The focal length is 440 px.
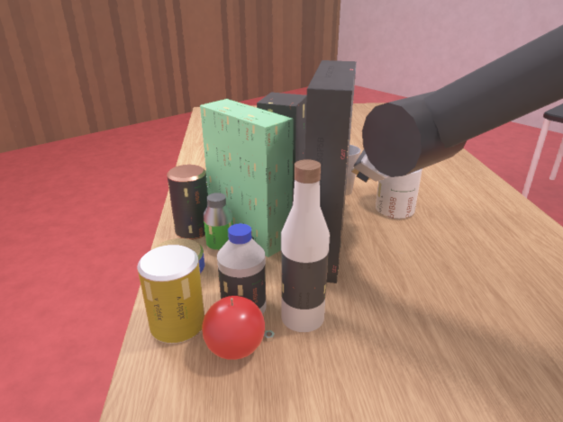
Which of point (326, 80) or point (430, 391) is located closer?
point (430, 391)

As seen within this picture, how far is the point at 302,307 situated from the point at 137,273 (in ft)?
4.291

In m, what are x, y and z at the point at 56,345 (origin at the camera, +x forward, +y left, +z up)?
(1.395, 0.719, -0.431)

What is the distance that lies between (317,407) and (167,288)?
0.219 m

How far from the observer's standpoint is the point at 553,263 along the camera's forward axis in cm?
72.4

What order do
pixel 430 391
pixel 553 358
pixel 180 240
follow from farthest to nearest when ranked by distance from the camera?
pixel 180 240 → pixel 553 358 → pixel 430 391

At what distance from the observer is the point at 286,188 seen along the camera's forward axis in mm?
708

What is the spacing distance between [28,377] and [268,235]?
1027 millimetres

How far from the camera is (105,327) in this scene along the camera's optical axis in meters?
1.465

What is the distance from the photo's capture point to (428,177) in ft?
3.344

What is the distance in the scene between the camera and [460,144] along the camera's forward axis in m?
0.528

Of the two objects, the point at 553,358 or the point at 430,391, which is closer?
the point at 430,391

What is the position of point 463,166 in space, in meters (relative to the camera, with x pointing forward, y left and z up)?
(1.080, -0.451, 0.112)

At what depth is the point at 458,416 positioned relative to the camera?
476 mm

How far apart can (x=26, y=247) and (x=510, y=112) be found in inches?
77.65

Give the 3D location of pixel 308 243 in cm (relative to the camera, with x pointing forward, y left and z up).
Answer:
(51.8, -3.2, -3.9)

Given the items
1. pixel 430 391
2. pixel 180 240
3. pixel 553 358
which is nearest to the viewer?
pixel 430 391

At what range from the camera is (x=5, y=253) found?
6.061 feet

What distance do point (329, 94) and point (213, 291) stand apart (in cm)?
33.4

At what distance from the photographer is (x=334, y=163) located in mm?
581

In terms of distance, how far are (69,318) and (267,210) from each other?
1140mm

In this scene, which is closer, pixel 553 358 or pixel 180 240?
pixel 553 358

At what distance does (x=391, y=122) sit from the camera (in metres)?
0.497
